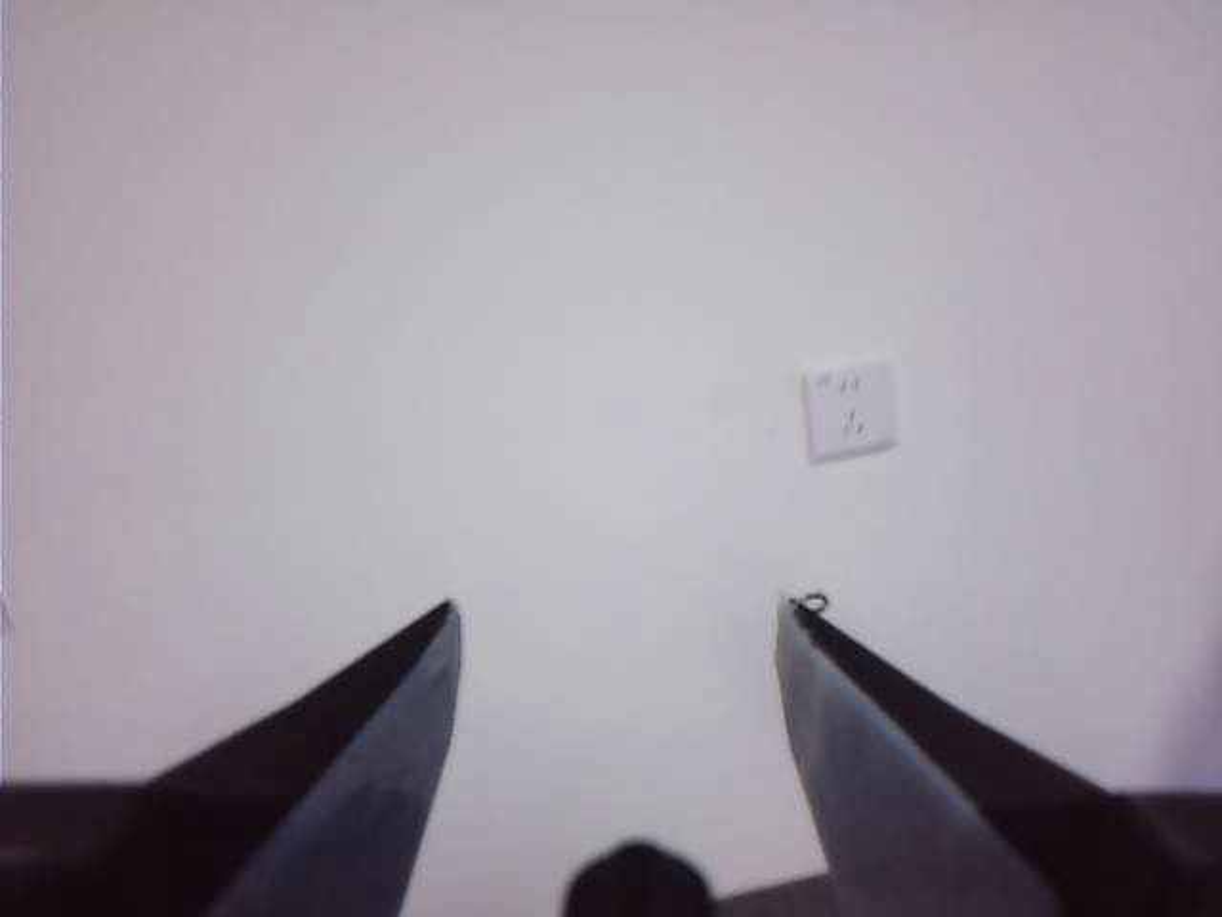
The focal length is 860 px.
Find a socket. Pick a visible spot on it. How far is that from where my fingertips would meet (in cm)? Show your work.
Where the fingertips would meet: pixel (625, 621), depth ≈ 13.4 cm
Socket: pixel (850, 409), depth ≈ 84.0 cm
Forward = object depth − fingertip depth = 84.0 − 13.4 = 70.6 cm
Right of the fingertips ≈ 21.9 cm
Down from the fingertips ≈ -7.1 cm
Total distance = √(forward² + right² + down²) = √(70.6² + 21.9² + (-7.1)²) = 74.3 cm
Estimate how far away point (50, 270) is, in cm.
74.5
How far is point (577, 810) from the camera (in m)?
0.891
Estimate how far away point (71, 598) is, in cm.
78.3
